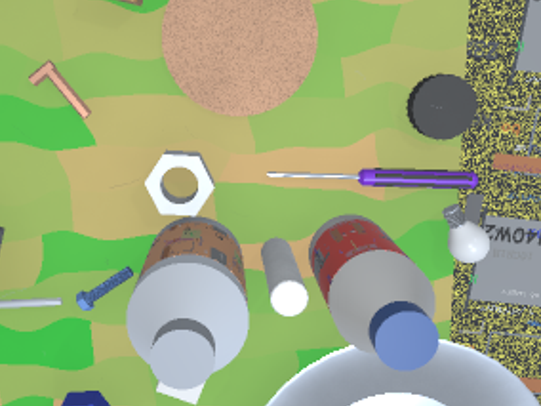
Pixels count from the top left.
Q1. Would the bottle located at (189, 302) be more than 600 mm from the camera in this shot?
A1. No.

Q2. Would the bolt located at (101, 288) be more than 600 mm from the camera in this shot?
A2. No.

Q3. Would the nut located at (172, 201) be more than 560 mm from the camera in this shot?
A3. No.

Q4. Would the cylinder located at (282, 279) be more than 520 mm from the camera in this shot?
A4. No.

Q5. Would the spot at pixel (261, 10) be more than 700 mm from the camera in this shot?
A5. No.

